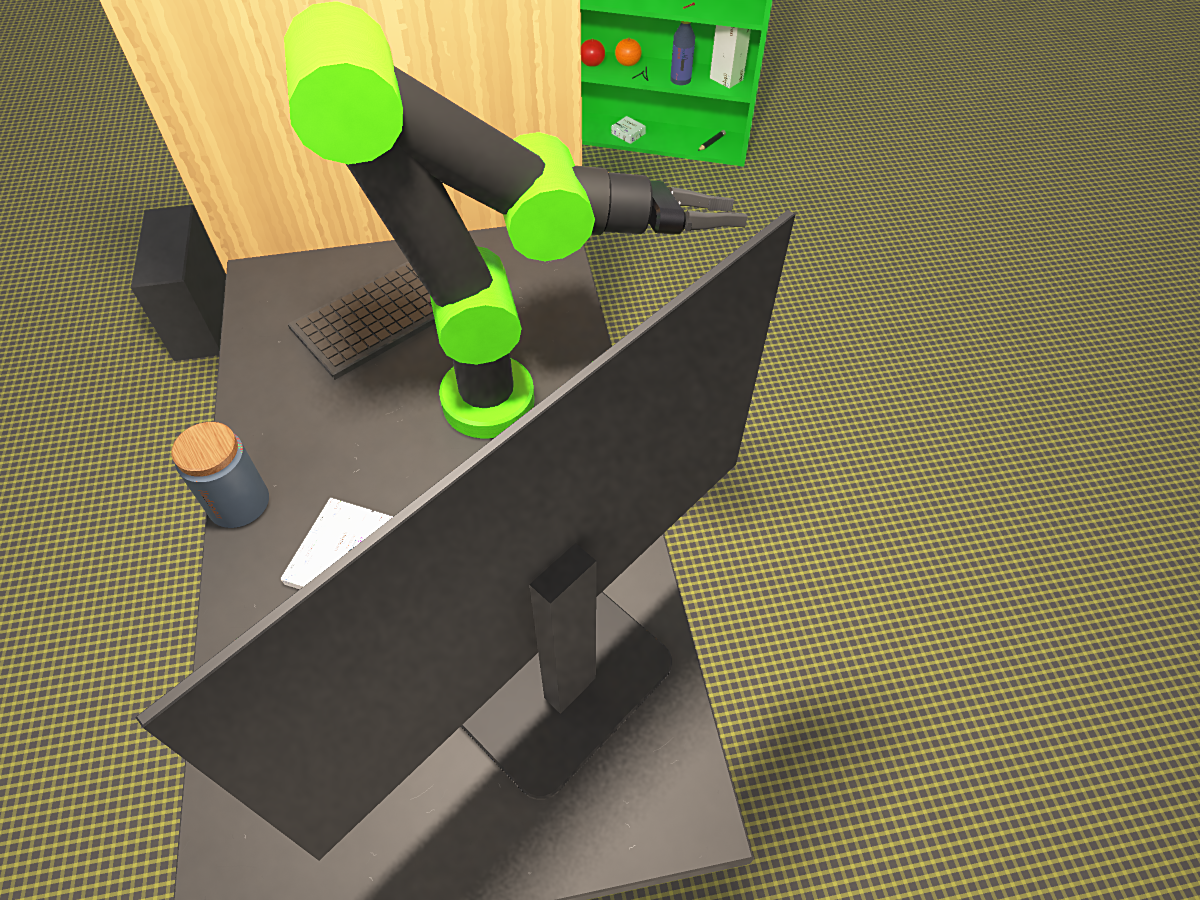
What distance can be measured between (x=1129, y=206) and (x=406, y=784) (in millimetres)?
2718

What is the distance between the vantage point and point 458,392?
3.777 ft

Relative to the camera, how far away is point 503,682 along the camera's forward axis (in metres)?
0.810

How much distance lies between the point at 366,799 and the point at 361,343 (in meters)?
0.689

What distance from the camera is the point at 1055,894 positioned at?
1.498m

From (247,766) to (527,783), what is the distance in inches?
15.53

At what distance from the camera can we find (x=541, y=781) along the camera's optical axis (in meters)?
0.881

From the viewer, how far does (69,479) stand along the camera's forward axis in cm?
199.2

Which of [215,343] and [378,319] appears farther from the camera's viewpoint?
[215,343]

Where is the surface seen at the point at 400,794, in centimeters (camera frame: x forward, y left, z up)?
(88.2, 20.6, -35.5)

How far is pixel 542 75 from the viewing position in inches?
47.46

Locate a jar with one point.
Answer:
[220, 474]

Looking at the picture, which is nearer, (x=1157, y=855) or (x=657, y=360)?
(x=657, y=360)

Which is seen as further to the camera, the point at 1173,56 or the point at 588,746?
the point at 1173,56

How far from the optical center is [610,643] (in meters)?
0.970

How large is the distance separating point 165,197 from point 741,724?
7.397 ft

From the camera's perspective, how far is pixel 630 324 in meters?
2.296

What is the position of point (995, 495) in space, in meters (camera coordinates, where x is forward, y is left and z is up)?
(1.984, -0.917, -0.105)
